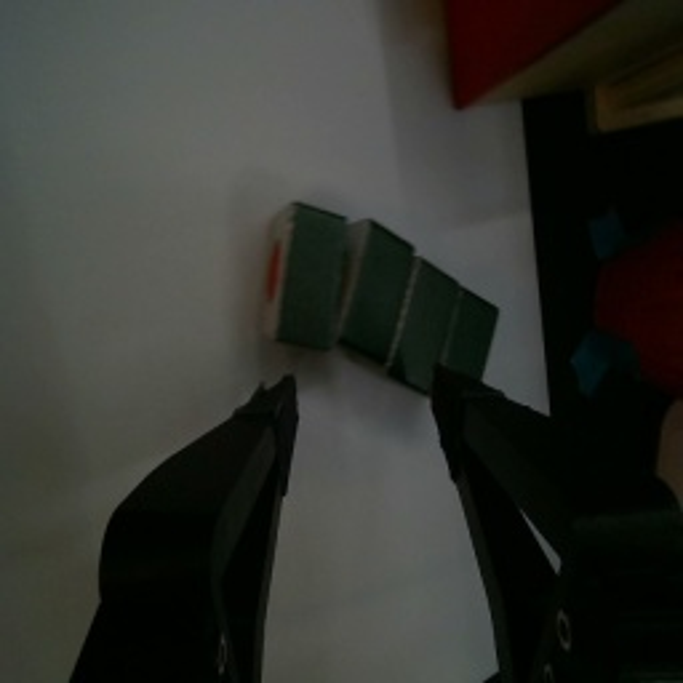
How far does the camera sit from the spot @ (161, 161), in cm? about 15.4 centimetres
Work out how far the point at (257, 54) is from the camera's viewpoint. In cm, please. about 16.2 centimetres
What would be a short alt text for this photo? Robot gripper above a row of green blocks
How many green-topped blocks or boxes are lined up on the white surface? Four
I'm checking: the point at (126, 428) further than 30 centimetres from the camera? Yes or no? no
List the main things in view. Green blocks, black gripper fingers, white surface, red object at the top right
I want to know how far the spot @ (388, 300) is from the camera. In cm, please. about 15.8 centimetres
